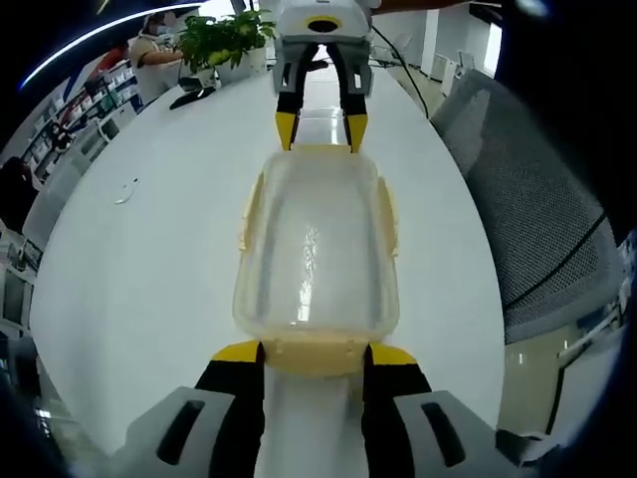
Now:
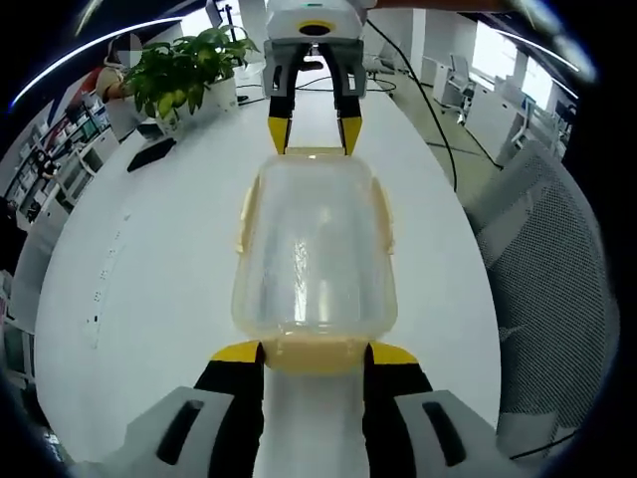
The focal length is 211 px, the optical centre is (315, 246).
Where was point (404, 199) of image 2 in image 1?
[383, 109]
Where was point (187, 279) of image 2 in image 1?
[233, 136]
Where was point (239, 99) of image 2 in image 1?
[267, 65]
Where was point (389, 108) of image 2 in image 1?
[384, 75]
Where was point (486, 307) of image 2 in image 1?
[447, 160]
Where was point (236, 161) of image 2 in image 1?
[269, 93]
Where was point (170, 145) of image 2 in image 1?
[211, 91]
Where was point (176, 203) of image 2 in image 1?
[223, 111]
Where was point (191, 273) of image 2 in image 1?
[236, 133]
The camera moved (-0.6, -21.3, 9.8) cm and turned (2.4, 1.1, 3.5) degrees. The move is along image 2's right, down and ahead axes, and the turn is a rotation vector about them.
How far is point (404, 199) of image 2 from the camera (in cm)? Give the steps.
Same point in image 1: (383, 109)
Lens distortion: too large to triangulate
Estimated depth ~ 27.1 cm
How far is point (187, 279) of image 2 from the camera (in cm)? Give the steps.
Same point in image 1: (233, 136)
Lens distortion: too large to triangulate
Estimated depth ~ 22.2 cm
